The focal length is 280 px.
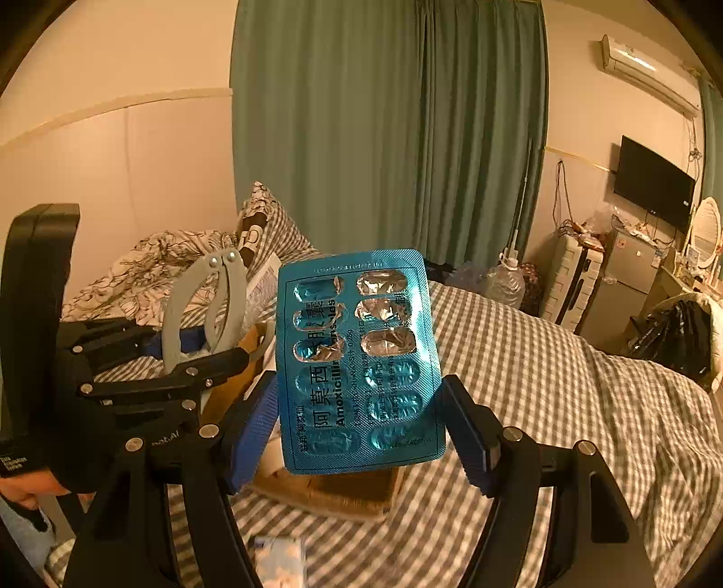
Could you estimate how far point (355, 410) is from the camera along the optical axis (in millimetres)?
105

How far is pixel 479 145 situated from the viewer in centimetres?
170.8

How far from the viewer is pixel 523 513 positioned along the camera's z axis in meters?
0.043

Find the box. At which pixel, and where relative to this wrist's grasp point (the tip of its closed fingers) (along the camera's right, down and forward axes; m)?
(335, 493), offset (-0.022, 0.116, 0.057)

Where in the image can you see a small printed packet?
(278, 559)

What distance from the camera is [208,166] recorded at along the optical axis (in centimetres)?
64.3

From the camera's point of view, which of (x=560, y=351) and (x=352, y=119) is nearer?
(x=560, y=351)

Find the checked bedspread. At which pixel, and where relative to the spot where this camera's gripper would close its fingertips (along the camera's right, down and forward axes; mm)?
(542, 385), offset (293, 96, 239)

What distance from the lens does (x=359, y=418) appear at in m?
0.104

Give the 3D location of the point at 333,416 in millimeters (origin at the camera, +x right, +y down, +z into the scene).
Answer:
(-11, 45, 104)

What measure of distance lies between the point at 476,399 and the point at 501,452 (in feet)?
1.094

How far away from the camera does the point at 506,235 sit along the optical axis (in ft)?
6.250

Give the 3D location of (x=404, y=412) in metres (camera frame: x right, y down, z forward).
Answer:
(0.017, 0.044, 0.105)

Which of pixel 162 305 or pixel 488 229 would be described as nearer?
pixel 162 305

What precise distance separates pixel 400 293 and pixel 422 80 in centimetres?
229.1

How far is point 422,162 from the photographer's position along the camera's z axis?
1.939 m

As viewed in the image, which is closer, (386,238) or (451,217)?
(386,238)

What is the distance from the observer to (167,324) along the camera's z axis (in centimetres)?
14.0

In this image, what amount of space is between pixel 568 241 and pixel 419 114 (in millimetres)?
1423

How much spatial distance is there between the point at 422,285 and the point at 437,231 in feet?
7.354
